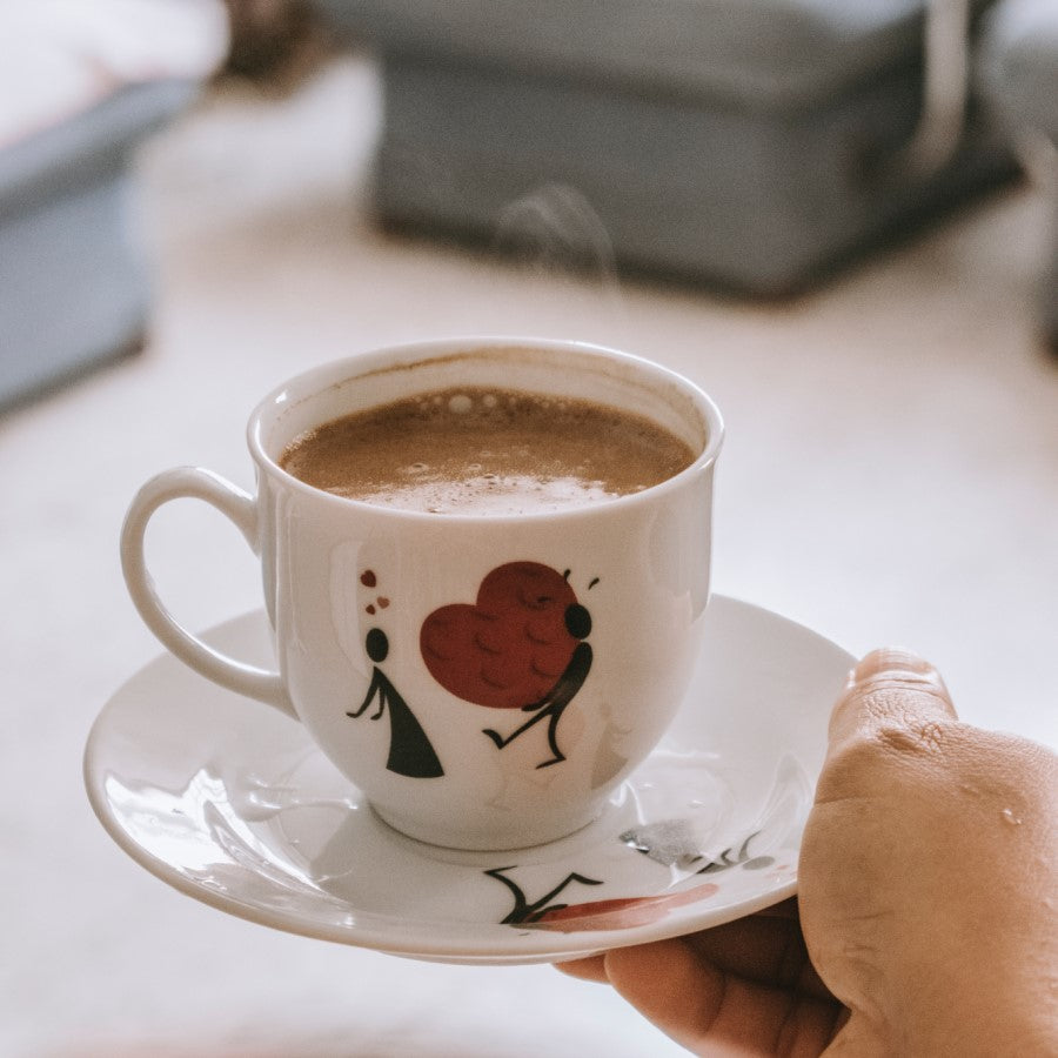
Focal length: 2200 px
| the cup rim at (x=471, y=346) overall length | 88 mm |
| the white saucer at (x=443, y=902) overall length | 126 mm |
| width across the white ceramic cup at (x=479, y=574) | 88 mm |
